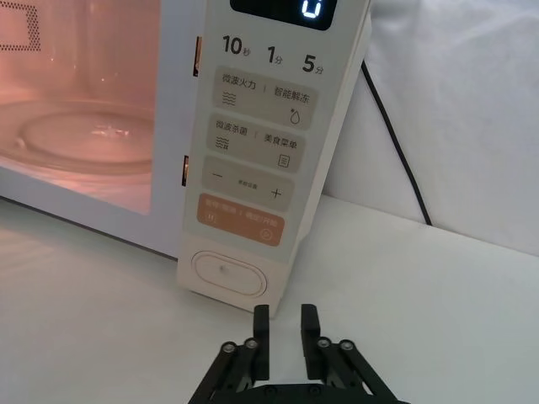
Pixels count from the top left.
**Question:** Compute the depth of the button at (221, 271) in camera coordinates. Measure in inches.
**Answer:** 9.5in

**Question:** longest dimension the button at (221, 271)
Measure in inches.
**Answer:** 2.2in

